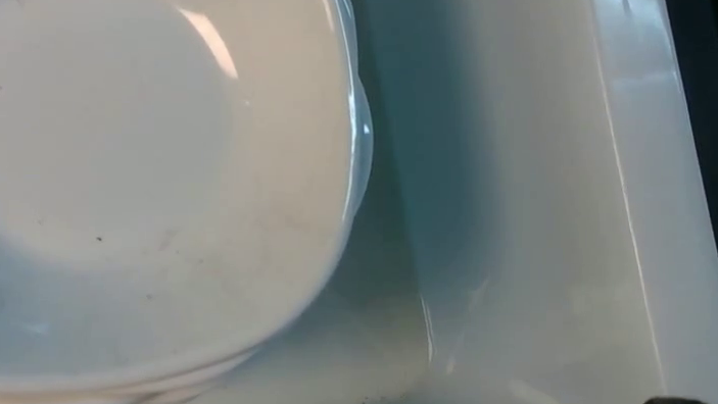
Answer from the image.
Out of pixel 479,309 and pixel 217,253, the one further from the camera is pixel 479,309.
Out of pixel 519,376 and pixel 36,321, the one further from the camera is pixel 519,376.
Out of pixel 467,237 and pixel 16,190, the one further from the camera is pixel 467,237.
The direct distance between pixel 467,237 and pixel 479,309 works out to 2 centimetres.
Along the camera's viewing axis, pixel 709,231 is 20 centimetres out.
Pixel 217,253 and pixel 36,321 sit about 4 centimetres from each other.
Going straight from pixel 709,231 to pixel 16,190 covers 16 centimetres.
